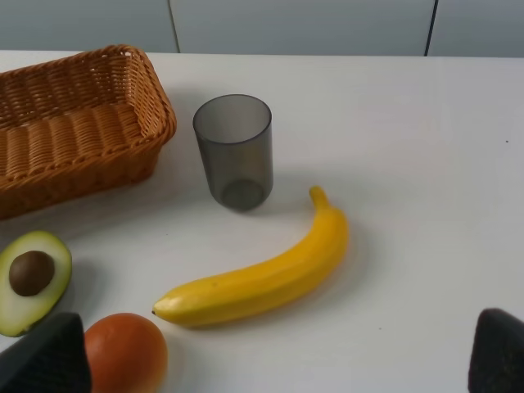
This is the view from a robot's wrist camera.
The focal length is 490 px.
If the gripper were to line up with the orange-pink round fruit seen at (124, 354), would it shift left or right? Answer: left
how far left-right is the banana seen at (262, 277) relative to the hand
Give it in millimetres. Roughly is fine. Answer: left: 2 mm
Which is the closer one to the gripper tips, the basket seen at (83, 176) or the grey translucent cup seen at (234, 151)? Answer: the grey translucent cup
What depth would a depth sensor at the camera report for the banana seen at (262, 277), in millimetres? Roughly is fine. Answer: 397 mm
Robot, how far up or down in your own frame do you need to shift to line up with the orange-pink round fruit seen at (124, 354), in millimetres? Roughly is fine. Answer: down: 156 mm
depth of the orange-pink round fruit seen at (124, 354)
Give it in millimetres. Roughly is fine. Answer: 344 mm
